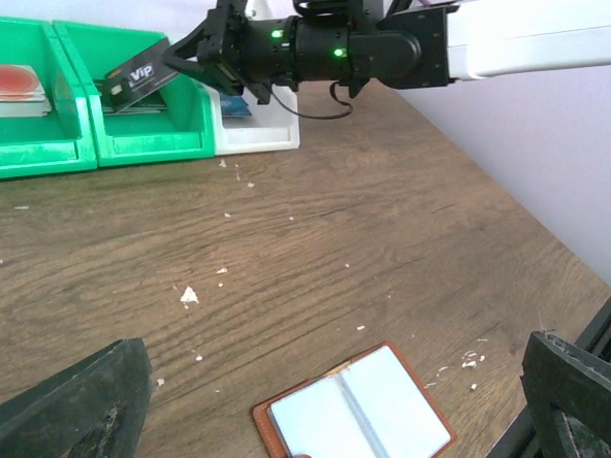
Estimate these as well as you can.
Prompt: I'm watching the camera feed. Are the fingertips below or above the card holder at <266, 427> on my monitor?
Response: above

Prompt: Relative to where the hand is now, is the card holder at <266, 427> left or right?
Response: left

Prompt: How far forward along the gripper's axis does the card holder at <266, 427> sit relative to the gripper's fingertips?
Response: 0.134 m

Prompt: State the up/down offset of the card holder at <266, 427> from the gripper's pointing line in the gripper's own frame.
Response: down by 0.200 m

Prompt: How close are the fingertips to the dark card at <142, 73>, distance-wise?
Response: 0.432 m

